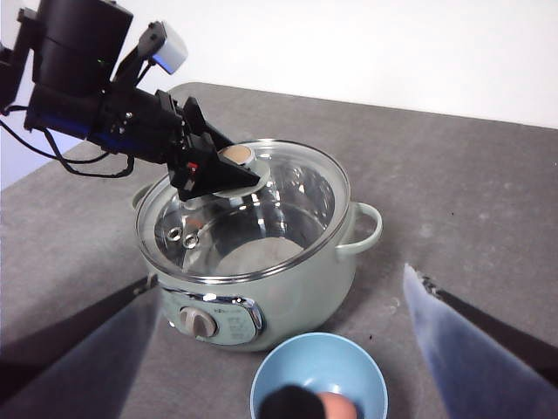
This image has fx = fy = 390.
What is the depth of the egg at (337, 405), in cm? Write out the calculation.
Actual size ≈ 2.9 cm
Edges: (323, 405), (354, 405)
Size in the image = 354 - 323 = 31 px
Depth = focal length × actual size / size in the image = 390 × 2.9 / 31 = 36.5 cm
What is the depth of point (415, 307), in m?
0.123
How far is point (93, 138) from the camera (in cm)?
33.5
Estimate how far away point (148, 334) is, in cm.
11.8
